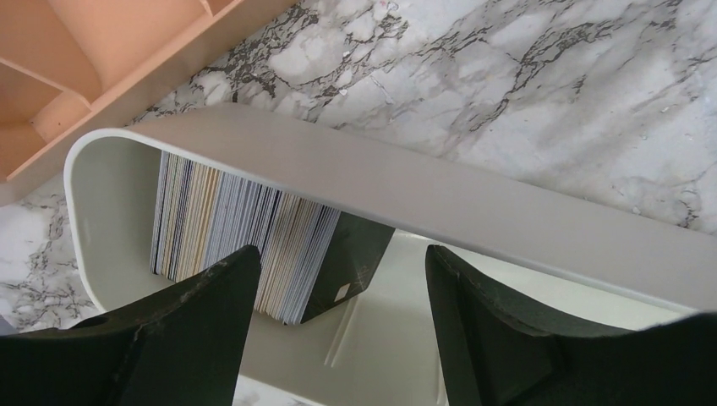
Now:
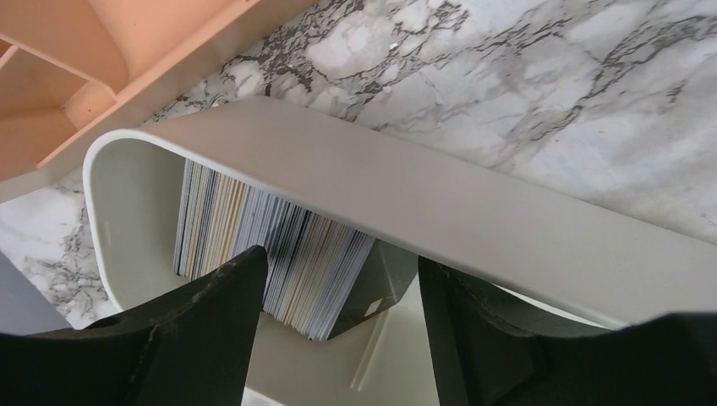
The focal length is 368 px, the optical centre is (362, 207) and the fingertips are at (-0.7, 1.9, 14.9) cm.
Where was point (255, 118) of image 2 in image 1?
[226, 119]
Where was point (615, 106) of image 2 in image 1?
[534, 98]
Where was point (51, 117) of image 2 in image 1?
[20, 131]
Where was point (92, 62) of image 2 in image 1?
[66, 74]
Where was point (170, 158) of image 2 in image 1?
[146, 157]
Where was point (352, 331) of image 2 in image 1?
[323, 315]
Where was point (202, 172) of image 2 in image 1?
[178, 166]
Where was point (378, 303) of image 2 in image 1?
[346, 288]
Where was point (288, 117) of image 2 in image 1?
[256, 118]
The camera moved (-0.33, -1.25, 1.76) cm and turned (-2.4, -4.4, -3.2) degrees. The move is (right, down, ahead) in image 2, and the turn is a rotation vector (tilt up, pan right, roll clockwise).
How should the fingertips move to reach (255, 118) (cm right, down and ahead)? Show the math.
Match in image 1: (226, 119)
Lens distortion: small
With the camera's turn undone = (226, 119) rotated by (2.4, 4.4, 3.2) degrees = (261, 98)
Disparity in y = 98 - 118 = -20 px
Pixels from centre = 98 - 207 = -109 px
Depth = (focal length * move down - pixels from centre * move ahead) / disparity = (368 * (-1.25) - (-109) * 1.76) / (-20) = (-460 - (-191.84)) / (-20) = -268.16 / (-20) = 13.4 cm
Right of the camera = (x - centre x) * depth / focal length = (255 - 362) * 13.4 / 368 = -3.9 cm
Down from the camera = (y - centre y) * depth / focal length = (118 - 207) * 13.4 / 368 = -3.2 cm
From the fingertips = (right, down, depth) - fingertips = (-3.9, -3.2, 13.4) - (-0.7, 1.9, 14.9) = (-3.2, -5.1, -1.5) cm
Between the fingers? no
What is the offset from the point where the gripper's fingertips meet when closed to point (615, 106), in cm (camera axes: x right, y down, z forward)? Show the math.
Match in image 1: (534, 98)
Lens distortion: small
With the camera's turn undone = (534, 98) rotated by (2.4, 4.4, 3.2) degrees = (579, 87)
Disparity in x = 579 - 615 = -36 px
Pixels from centre = 579 - 362 = 217 px
Depth = (focal length * move right - pixels from centre * move ahead) / disparity = (368 * (-0.33) - 217 * 1.76) / (-36) = (-121.44 - 381.92) / (-36) = -503.36 / (-36) = 14.0 cm
Right of the camera: about 9.8 cm
Down from the camera: about -3.9 cm
From the fingertips = (right, down, depth) - fingertips = (9.8, -3.9, 14.0) - (-0.7, 1.9, 14.9) = (10.5, -5.8, -0.9) cm
Between the fingers? no
